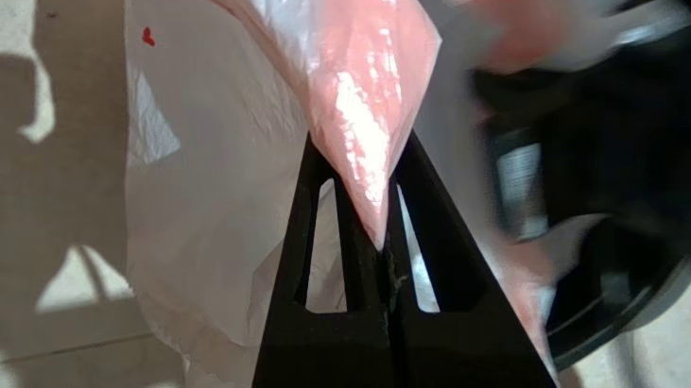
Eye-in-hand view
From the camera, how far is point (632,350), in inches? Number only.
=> 27.7
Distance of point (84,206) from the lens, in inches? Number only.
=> 18.3
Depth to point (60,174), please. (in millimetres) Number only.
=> 454
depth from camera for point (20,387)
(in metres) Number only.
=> 0.463
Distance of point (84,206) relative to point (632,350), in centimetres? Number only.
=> 58.6
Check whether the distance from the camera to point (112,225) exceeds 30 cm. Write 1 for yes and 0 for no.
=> 1
